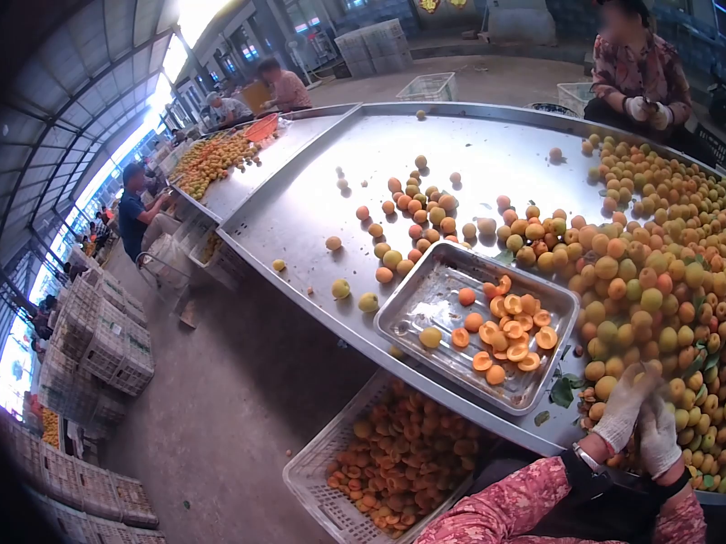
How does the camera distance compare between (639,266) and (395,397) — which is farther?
(395,397)

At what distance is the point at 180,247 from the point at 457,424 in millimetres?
2023

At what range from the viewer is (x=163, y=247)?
171.0cm

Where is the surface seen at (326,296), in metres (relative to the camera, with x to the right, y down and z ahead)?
(-0.094, 0.063, 0.715)

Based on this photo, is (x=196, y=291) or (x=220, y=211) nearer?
(x=220, y=211)

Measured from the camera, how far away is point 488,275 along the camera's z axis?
0.549 metres

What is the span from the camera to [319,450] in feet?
2.064

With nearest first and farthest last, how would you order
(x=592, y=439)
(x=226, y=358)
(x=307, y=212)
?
(x=592, y=439) < (x=307, y=212) < (x=226, y=358)

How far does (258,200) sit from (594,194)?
1.265 meters

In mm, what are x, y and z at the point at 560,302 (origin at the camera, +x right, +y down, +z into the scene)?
(380, 62, 441)

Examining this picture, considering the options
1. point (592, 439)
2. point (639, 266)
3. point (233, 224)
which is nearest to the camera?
point (592, 439)

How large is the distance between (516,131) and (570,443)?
95.6 cm

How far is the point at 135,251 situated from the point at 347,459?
7.775 feet

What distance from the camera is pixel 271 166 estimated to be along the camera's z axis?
1.530 metres

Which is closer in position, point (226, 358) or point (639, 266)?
point (639, 266)

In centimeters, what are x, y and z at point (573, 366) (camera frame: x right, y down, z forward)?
(38.7, 18.3, 38.8)

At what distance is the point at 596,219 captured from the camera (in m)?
0.514

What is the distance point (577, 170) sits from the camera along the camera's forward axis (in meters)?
0.606

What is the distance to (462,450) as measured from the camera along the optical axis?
0.520 m

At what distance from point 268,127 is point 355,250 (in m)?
1.715

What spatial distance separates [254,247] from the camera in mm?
1001

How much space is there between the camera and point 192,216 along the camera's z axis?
6.386 feet

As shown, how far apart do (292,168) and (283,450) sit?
1.219m
